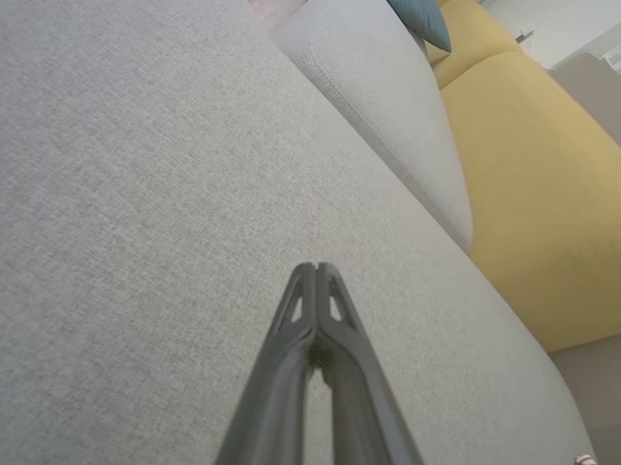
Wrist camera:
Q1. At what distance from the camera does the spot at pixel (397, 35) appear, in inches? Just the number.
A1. 43.3

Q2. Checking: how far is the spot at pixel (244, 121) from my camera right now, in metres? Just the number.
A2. 0.266

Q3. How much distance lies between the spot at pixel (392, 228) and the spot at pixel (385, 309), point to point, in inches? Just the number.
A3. 4.1

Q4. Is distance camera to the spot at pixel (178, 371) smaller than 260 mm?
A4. yes

